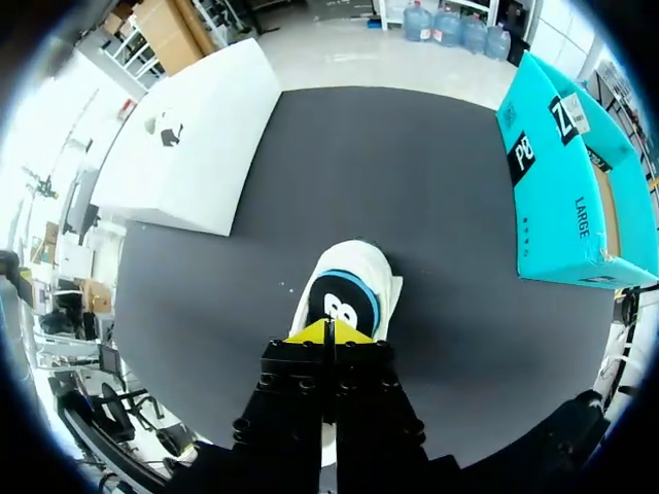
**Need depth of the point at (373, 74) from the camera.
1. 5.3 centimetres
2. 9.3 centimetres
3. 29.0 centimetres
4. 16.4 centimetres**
3.

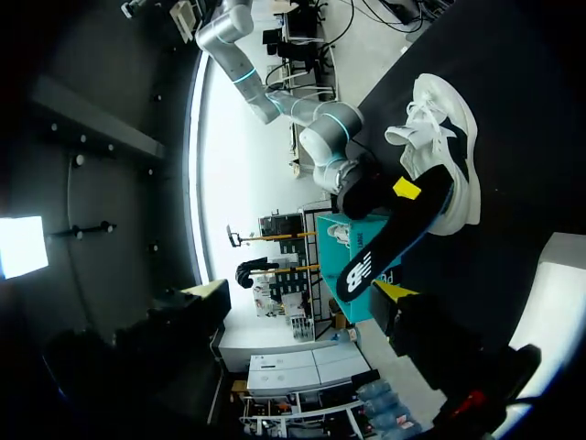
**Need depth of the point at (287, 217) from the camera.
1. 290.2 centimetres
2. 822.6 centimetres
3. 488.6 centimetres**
1.

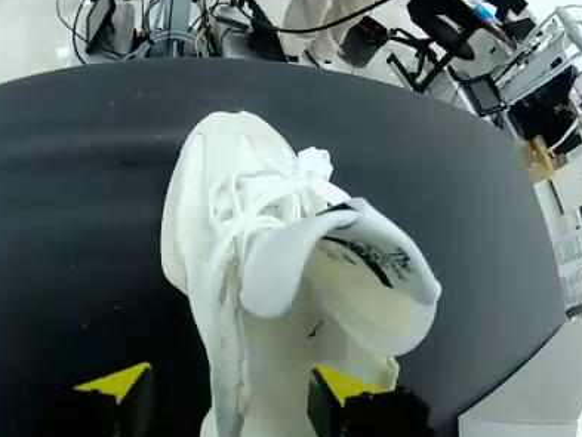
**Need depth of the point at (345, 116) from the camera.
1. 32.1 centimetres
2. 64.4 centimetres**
1.

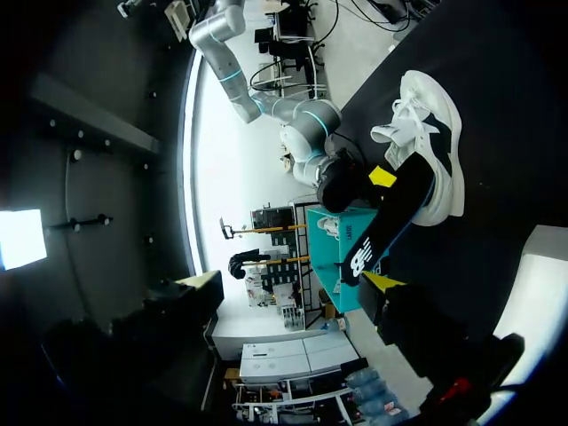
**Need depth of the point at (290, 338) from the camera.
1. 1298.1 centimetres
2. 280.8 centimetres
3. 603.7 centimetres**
2.

